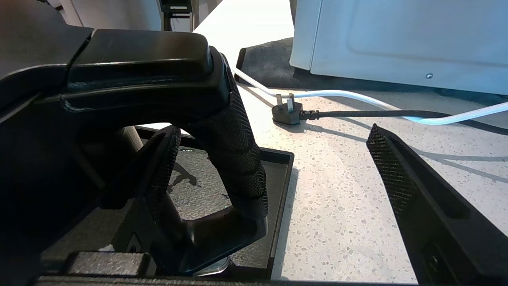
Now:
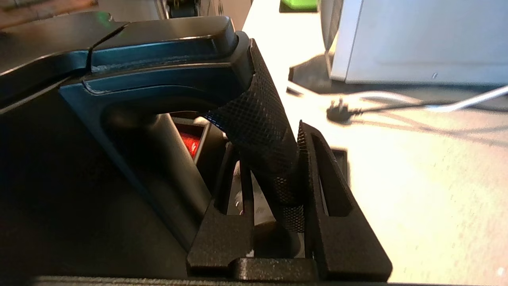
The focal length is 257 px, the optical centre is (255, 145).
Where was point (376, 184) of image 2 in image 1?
[309, 224]
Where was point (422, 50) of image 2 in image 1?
[412, 38]
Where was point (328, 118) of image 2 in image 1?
[274, 119]
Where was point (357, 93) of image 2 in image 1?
[321, 90]
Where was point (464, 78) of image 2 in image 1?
[468, 83]
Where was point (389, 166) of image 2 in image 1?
[337, 197]
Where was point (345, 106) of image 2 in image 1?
[297, 106]
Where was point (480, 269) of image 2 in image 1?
out of view
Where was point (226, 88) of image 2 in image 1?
on the gripper
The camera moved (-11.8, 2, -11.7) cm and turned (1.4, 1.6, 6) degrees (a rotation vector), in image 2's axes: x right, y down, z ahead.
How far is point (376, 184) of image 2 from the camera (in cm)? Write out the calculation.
Match in image 1: (309, 224)
Lens distortion: small
Corrected for the turn = (309, 224) rotated by (-1.4, -1.6, -6) degrees = (310, 225)
Parallax in x = 310 - 376 = -66 px
Pixels from centre = 310 - 255 = 55 px
Depth = (focal length · move right - pixels from centre · move ahead) / parallax = (257 · (-11.8) - 55 · (-11.7)) / (-66) = (-3032.6 - (-643.5)) / (-66) = -2389.1 / (-66) = 36.2 cm
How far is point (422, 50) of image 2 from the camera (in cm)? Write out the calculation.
Match in image 1: (412, 38)
Lens distortion: small
Corrected for the turn = (412, 38) rotated by (-1.4, -1.6, -6) degrees = (389, 32)
Parallax in x = 389 - 422 = -33 px
Pixels from centre = 389 - 255 = 134 px
Depth = (focal length · move right - pixels from centre · move ahead) / parallax = (257 · (-11.8) - 134 · (-11.7)) / (-33) = (-3032.6 - (-1567.8)) / (-33) = -1464.8 / (-33) = 44.4 cm
